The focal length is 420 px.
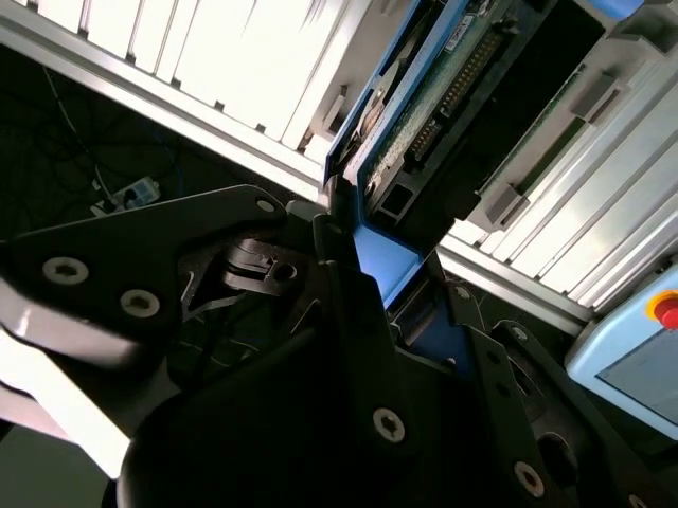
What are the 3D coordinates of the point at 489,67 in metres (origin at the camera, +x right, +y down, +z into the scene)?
(0.038, -0.046, 0.104)

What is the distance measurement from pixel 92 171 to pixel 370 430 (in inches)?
57.23

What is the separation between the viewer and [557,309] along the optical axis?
1.532 feet

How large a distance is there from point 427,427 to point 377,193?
72 mm

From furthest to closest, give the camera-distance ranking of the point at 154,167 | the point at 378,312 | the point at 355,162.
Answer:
1. the point at 154,167
2. the point at 355,162
3. the point at 378,312

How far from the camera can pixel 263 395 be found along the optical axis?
6.9 cm

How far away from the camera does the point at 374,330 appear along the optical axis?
0.274ft

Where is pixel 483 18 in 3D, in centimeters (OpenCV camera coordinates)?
(3.7, -6.0, 10.6)

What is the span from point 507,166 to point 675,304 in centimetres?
21.0

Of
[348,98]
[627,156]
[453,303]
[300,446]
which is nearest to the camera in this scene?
[300,446]

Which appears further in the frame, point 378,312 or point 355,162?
point 355,162

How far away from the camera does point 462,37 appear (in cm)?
11.6

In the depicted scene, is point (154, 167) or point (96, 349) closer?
point (96, 349)

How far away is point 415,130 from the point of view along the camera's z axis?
0.393 feet

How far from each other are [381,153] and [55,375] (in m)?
0.111

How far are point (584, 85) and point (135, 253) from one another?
1.225 ft

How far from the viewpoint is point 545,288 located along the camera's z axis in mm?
448

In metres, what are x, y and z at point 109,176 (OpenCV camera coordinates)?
(-0.701, -0.233, 1.279)

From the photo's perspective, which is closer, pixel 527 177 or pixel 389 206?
pixel 389 206

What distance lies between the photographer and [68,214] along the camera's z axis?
52.73 inches

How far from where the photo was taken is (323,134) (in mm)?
366

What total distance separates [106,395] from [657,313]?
485 millimetres

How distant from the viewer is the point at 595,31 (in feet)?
0.316
